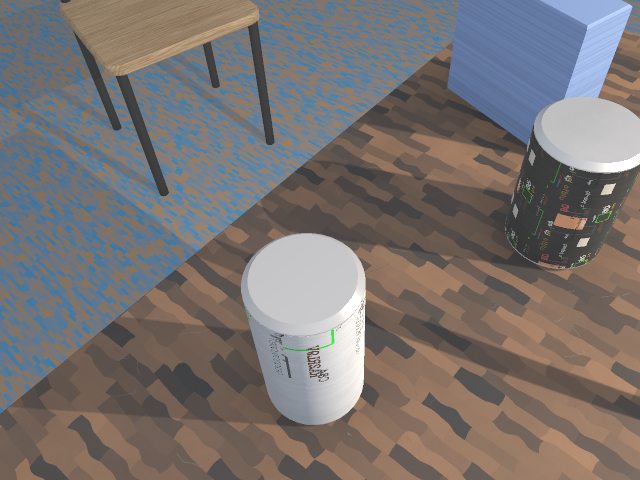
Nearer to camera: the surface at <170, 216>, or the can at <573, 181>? the can at <573, 181>
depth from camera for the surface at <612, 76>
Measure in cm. 59.9 centimetres
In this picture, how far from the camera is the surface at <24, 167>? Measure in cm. 191.6 centimetres
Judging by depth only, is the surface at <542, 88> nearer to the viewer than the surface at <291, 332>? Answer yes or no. no
